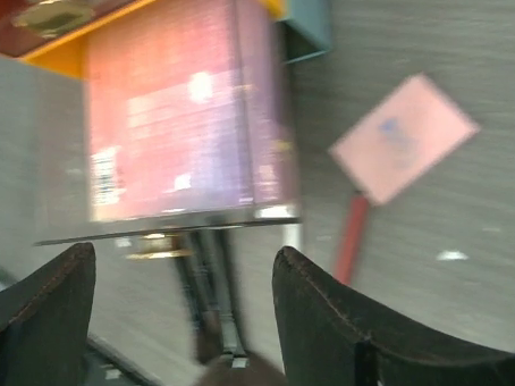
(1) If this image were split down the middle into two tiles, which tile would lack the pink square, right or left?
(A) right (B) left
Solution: B
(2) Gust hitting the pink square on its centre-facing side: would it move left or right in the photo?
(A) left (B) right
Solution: B
